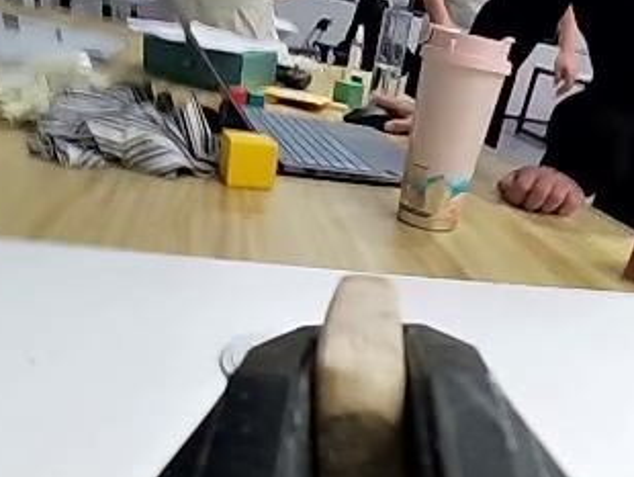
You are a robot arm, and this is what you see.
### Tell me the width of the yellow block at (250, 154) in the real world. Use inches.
2 in

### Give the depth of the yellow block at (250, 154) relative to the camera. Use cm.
55 cm

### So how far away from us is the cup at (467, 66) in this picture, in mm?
528 mm

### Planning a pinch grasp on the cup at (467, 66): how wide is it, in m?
0.06 m

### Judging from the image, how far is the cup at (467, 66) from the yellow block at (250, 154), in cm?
20 cm

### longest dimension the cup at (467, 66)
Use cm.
17 cm

